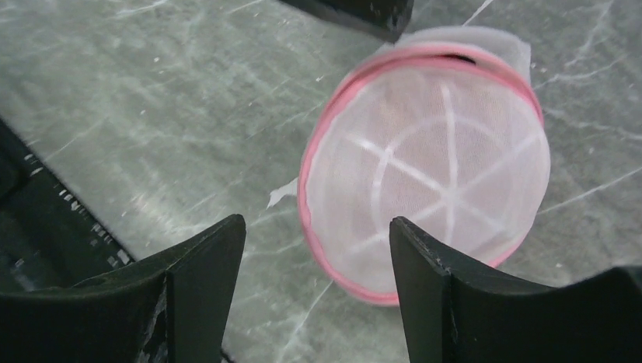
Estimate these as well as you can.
* **real distance the surface at column 3, row 265 to the surface at column 286, row 42:** 27.7 centimetres.
* **the surface at column 604, row 192 depth (from camera):** 29.4 centimetres.
* **estimated 3D distance, the surface at column 263, row 144 to the surface at column 321, row 182:** 10.7 centimetres.
* **nearer the camera, the surface at column 343, row 182 or the surface at column 3, row 265:** The surface at column 343, row 182.
* **estimated depth of the surface at column 286, row 42:** 28.4 centimetres.
* **the surface at column 368, row 71-the surface at column 263, row 144 closer to camera:** The surface at column 368, row 71.
